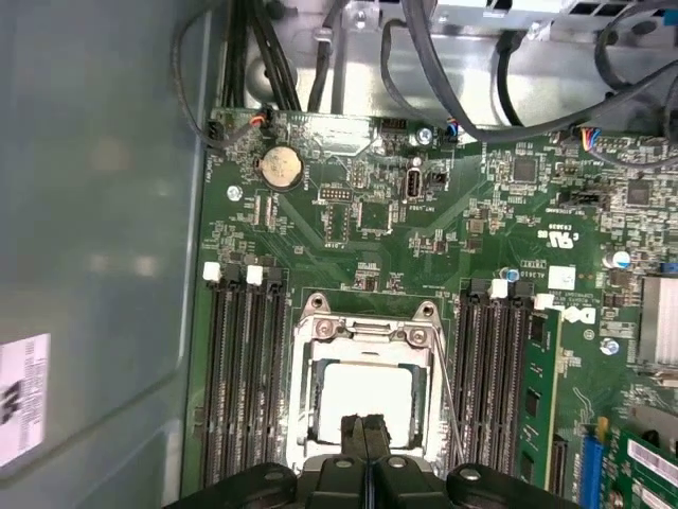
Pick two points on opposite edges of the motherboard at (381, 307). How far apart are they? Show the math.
Actual span: about 22.8 cm
Edges: (194, 302), (657, 316)
Span in pixels = sqrt((657 - 194)^2 + (316 - 302)^2) = 463 px
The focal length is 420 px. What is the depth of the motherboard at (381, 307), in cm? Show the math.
Distance = focal length * actual span / span in pixels = 420 * 22.8 / 463 = 20.7 cm
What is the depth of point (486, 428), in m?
0.208
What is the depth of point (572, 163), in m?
0.211
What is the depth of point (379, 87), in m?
0.227
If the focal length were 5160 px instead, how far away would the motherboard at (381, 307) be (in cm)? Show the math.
Distance = focal length * actual span / span in pixels = 5160 * 22.8 / 463 = 254.1 cm
